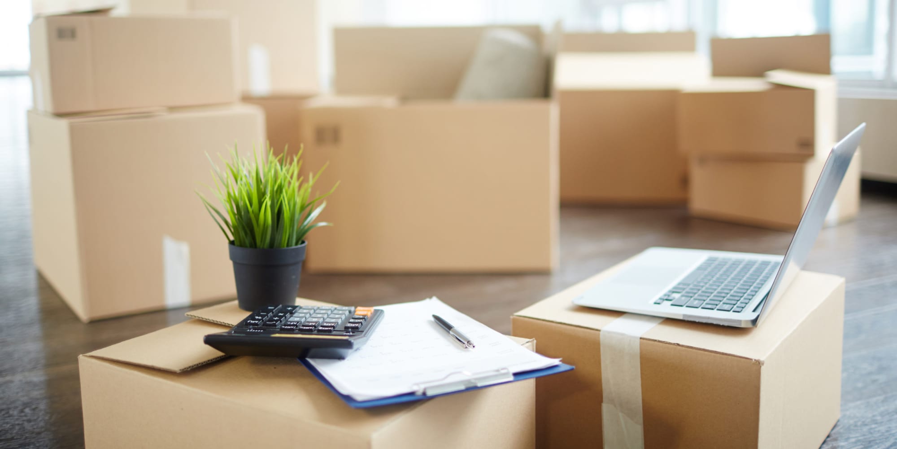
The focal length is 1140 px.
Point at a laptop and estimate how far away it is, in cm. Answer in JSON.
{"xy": [721, 271], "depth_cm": 130.4}
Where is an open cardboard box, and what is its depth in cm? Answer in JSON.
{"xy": [428, 160], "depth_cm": 217.6}
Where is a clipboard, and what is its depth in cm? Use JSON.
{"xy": [444, 385], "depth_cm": 98.8}
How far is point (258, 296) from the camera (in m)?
1.232
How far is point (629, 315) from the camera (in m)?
1.200
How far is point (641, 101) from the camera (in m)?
3.041
